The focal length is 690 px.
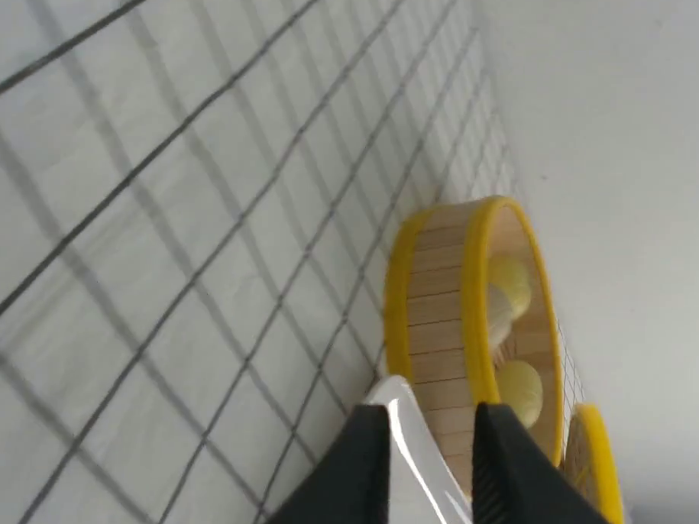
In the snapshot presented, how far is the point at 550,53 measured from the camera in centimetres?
71.6

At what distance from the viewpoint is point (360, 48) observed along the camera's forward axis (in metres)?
0.469

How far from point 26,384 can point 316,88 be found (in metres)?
0.246

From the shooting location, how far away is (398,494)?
1.341 ft

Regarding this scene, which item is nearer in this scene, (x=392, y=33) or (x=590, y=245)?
(x=392, y=33)

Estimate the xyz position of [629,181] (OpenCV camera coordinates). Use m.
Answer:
(0.317, -0.091, 0.761)

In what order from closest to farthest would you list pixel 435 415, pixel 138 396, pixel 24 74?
pixel 24 74 → pixel 138 396 → pixel 435 415

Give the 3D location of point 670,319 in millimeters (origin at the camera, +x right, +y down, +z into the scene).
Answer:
(409, 74, 852)

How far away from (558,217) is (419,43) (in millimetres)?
324

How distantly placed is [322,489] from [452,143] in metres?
0.581

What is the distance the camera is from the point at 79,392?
228 mm

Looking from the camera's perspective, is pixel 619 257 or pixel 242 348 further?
pixel 619 257

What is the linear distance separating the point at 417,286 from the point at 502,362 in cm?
20.3

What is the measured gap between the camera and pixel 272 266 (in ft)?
1.108

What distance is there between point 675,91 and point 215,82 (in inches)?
21.83

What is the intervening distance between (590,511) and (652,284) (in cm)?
82.5

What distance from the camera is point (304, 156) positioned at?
38.0 centimetres

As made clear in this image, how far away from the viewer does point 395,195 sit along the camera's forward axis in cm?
49.7

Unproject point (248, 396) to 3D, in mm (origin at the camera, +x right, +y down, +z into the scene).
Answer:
(-44, 59, 307)

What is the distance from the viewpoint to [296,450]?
33.4 cm

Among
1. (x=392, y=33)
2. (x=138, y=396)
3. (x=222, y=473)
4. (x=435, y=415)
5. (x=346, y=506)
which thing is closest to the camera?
(x=346, y=506)

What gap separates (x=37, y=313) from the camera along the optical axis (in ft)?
0.715

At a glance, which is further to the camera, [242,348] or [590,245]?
[590,245]
